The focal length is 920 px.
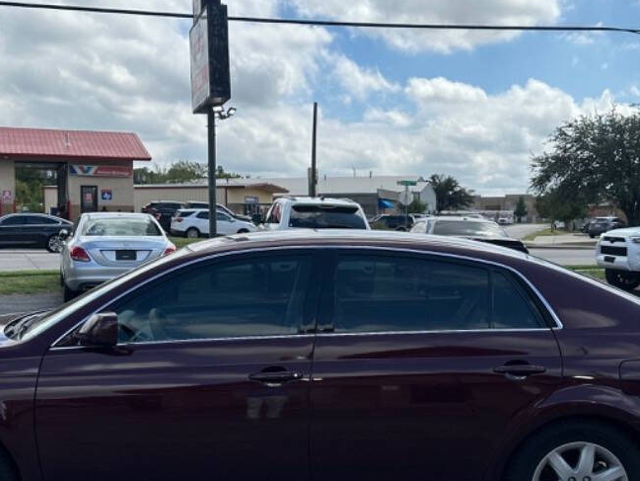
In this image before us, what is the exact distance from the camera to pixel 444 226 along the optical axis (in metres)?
16.9

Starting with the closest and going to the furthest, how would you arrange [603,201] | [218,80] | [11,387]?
1. [11,387]
2. [218,80]
3. [603,201]

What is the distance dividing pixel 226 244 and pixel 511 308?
146cm

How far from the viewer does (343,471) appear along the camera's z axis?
429cm

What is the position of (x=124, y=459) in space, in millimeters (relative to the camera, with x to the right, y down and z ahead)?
(-904, 1014, 4209)

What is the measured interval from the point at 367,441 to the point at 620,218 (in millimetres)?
59324

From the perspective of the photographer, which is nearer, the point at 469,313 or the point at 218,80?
the point at 469,313

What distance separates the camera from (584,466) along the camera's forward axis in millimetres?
4359

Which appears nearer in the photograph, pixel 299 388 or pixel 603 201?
pixel 299 388

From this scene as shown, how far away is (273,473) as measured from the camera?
4.27m

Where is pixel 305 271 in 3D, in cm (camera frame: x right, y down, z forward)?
(-7, 15, 453)

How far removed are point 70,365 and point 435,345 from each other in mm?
1715

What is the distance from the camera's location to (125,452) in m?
4.20

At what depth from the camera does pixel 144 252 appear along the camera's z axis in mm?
14687

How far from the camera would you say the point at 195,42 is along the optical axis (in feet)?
57.3

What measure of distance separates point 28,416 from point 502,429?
2.20 m

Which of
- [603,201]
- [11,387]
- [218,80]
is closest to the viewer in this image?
[11,387]

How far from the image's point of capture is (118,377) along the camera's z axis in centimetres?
423

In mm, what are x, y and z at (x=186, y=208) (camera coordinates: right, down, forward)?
(-6471, -1503, 44954)

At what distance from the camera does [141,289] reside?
4461 millimetres

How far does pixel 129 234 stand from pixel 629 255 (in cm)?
879

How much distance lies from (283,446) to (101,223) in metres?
12.9
